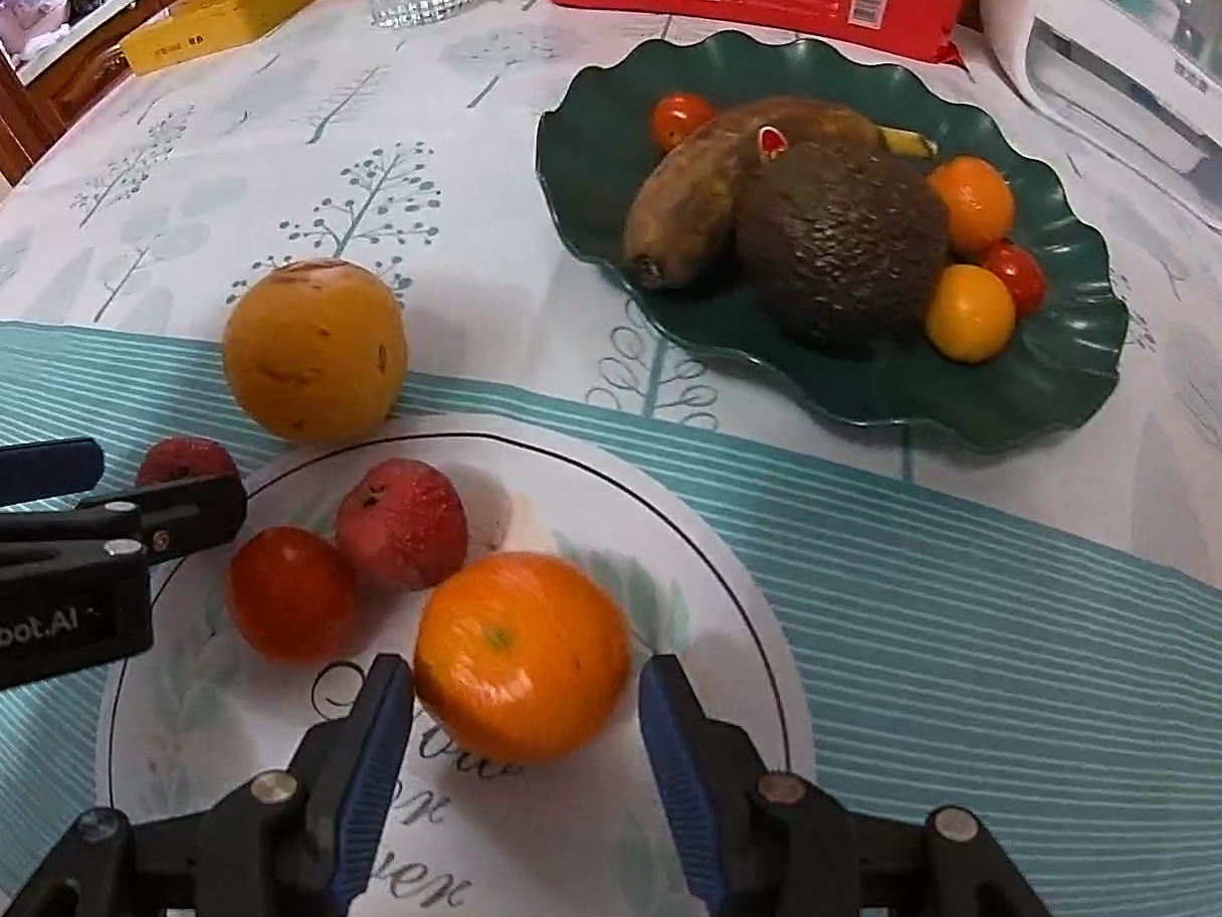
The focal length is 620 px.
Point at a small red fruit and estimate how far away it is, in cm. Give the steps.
Location: (402, 522)
Opposite edges: (353, 567), (454, 488)
Apparent size = √((454 - 353)² + (567 - 488)²) = 128 px
Physical size ≈ 3.1 cm
Distance from the camera = focal length × physical size / apparent size = 620 × 3.1 / 128 = 15.0 cm
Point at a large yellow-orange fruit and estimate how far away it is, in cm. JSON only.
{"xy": [313, 345], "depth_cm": 14.1}
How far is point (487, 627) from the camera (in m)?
0.122
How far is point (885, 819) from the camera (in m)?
0.072
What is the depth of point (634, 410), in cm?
17.6
